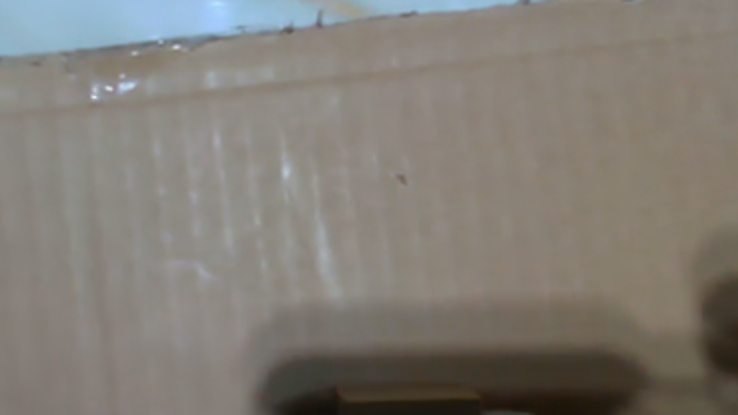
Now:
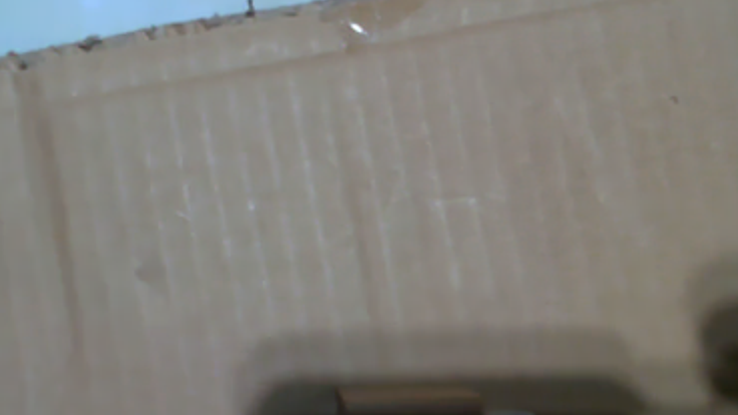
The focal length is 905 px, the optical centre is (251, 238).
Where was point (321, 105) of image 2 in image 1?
[60, 158]
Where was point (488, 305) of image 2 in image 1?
[208, 367]
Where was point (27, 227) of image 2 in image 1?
out of view
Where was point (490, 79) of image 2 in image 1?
[228, 144]
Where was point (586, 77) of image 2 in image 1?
[322, 149]
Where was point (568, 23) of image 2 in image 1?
[308, 94]
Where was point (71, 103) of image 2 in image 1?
out of view
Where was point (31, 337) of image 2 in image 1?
out of view
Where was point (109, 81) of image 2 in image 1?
out of view
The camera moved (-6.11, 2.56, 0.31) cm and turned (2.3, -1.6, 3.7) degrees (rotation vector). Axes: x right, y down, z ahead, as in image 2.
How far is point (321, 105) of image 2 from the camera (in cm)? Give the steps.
In image 1: (60, 158)
Lens distortion: small
With the camera's turn undone = (60, 158) rotated by (-2.3, 1.6, -3.7) degrees = (83, 206)
Shift in x = 83 - 321 = -238 px
Pixels from centre = 83 - 251 = -168 px
Depth = (focal length × move right - pixels from centre × move ahead) / shift = (905 × (-6.11) - (-168) × 0.31) / (-238) = (-5529.55 - (-52.08)) / (-238) = -5477.47 / (-238) = 23.0 cm
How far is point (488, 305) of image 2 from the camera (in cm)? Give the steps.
In image 1: (208, 367)
Lens distortion: small
With the camera's turn undone = (208, 367) rotated by (-2.3, 1.6, -3.7) degrees = (243, 406)
Shift in x = 243 - 488 = -245 px
Pixels from centre = 243 - 251 = -8 px
Depth = (focal length × move right - pixels from centre × move ahead) / shift = (905 × (-6.11) - (-8) × 0.31) / (-245) = (-5529.55 - (-2.48)) / (-245) = -5527.07 / (-245) = 22.6 cm
